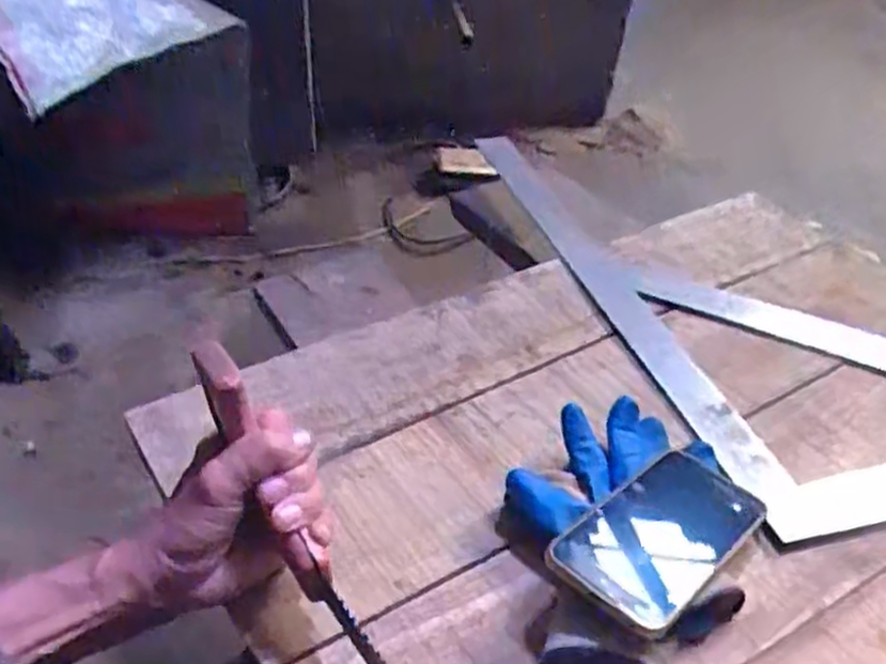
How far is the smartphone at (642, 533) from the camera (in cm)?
46.8
